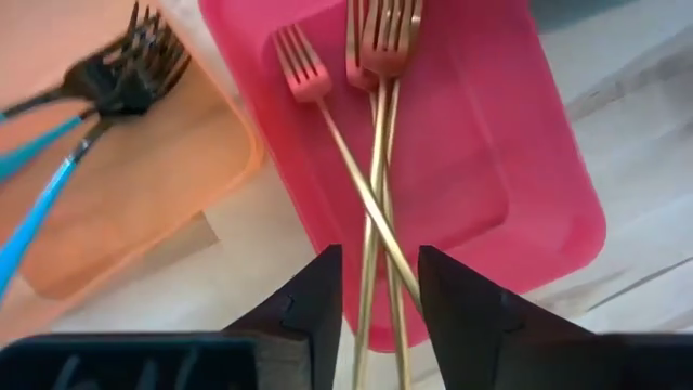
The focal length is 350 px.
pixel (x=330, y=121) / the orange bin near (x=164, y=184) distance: 4.3in.
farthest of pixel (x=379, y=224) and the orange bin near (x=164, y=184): The orange bin near (x=164, y=184).
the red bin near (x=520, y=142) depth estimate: 7.5in.
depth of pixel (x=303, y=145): 8.4in.
